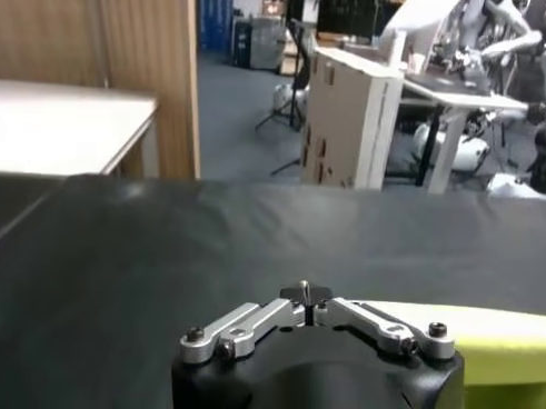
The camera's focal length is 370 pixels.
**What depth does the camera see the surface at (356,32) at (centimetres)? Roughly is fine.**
It's roughly 203 cm from the lens.

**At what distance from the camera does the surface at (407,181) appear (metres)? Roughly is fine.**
About 2.65 m.

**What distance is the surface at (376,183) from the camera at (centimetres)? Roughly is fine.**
The surface at (376,183) sits about 132 cm away.

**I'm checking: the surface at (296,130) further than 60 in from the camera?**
Yes

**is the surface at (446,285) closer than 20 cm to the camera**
No

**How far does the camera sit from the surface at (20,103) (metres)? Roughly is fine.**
Depth: 0.91 m.

